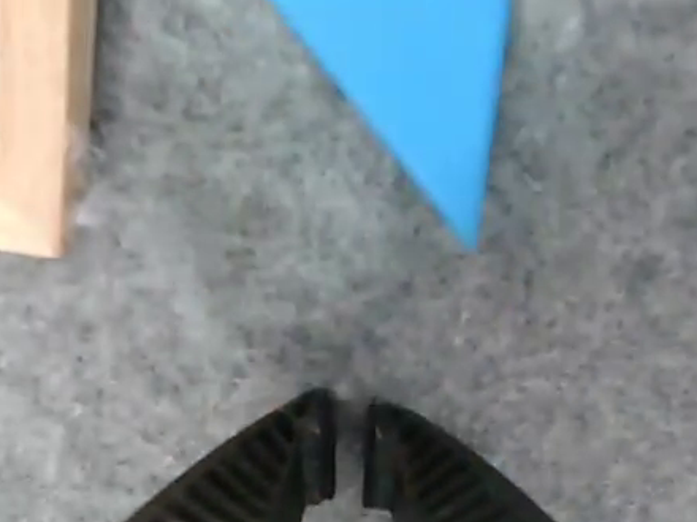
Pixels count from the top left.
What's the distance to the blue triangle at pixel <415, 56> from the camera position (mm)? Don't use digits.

Ninety-two millimetres

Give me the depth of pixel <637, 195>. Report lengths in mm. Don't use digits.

One hundred five millimetres

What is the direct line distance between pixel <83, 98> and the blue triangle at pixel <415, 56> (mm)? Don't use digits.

Forty-five millimetres

